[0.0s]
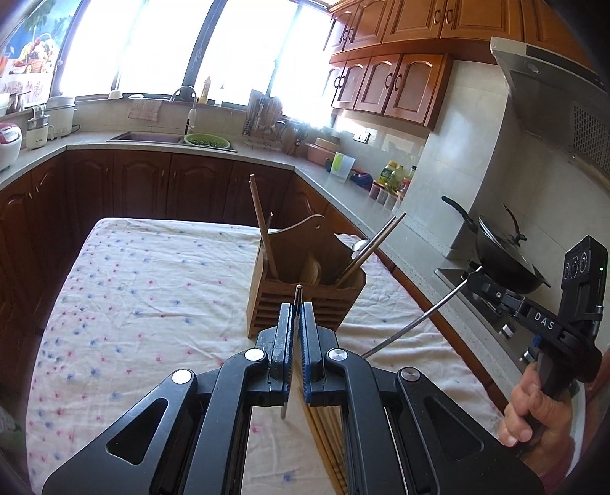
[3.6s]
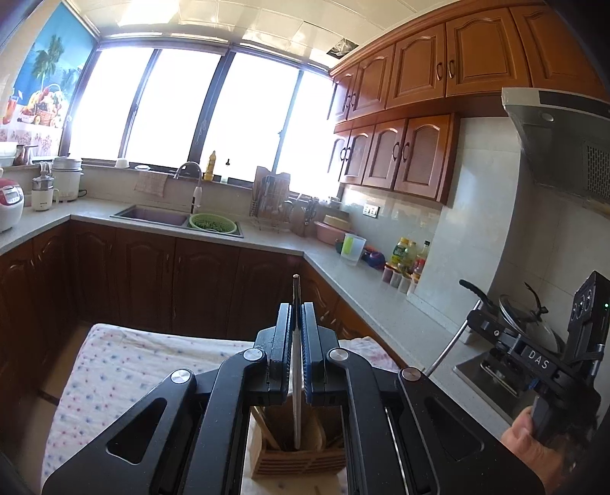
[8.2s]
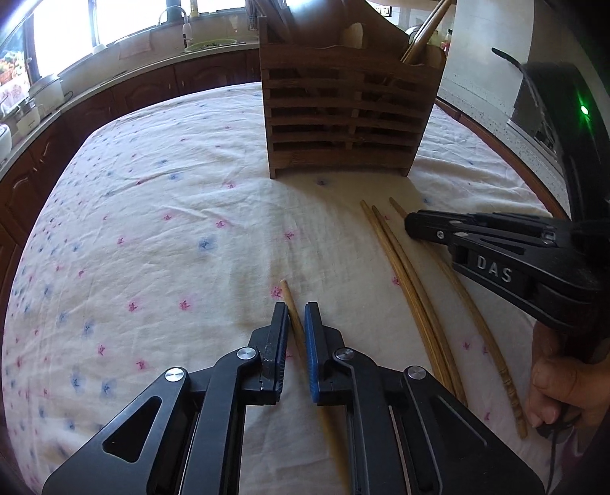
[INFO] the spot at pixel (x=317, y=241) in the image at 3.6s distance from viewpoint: 168 centimeters
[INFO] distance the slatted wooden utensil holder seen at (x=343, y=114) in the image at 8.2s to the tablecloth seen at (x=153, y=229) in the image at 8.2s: 17 centimeters
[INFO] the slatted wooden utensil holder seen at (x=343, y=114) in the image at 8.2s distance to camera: 16 centimeters
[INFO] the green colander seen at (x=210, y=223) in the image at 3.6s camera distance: 137 centimeters
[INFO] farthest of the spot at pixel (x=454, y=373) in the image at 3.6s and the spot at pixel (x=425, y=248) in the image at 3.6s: The spot at pixel (x=425, y=248) in the image at 3.6s
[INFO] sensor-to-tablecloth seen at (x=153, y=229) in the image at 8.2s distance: 16 centimeters
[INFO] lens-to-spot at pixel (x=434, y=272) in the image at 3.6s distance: 86 centimeters
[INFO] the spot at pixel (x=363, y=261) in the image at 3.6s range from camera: 147 centimeters
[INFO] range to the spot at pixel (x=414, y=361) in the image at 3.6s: 52 centimeters
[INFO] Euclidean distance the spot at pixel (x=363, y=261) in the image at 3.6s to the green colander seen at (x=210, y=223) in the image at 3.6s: 99 centimeters
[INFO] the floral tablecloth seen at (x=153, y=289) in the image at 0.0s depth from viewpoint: 34 centimeters
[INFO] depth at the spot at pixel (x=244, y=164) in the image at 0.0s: 124 centimeters
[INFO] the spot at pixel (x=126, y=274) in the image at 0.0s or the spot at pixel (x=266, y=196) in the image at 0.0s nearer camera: The spot at pixel (x=126, y=274) in the image at 0.0s
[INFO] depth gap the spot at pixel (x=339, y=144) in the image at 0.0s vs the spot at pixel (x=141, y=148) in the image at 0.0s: 91 centimeters
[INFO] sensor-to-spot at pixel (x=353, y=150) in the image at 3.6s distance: 150 centimeters
